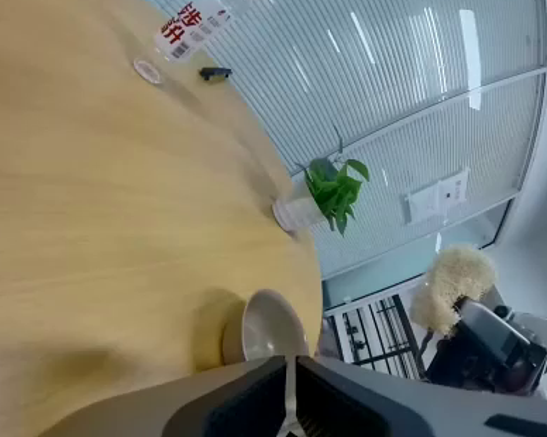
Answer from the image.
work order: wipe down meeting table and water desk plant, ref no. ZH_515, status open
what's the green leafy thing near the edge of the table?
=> it's a small plant in a pot.
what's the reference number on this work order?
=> the reference number is ZH_515.
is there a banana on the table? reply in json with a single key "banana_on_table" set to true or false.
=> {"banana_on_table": false}
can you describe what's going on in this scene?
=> a light wooden table with a curved edge fills the left side, with a few small items sitting on it. behind it there's a ribbed, see-through partition, and part of a dark gripper shows at the bottom. the whole view is tilted sideways.
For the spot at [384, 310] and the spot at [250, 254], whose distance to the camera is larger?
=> the spot at [384, 310]
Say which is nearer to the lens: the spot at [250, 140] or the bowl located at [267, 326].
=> the bowl located at [267, 326]
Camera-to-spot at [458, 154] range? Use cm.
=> 94.1 centimetres
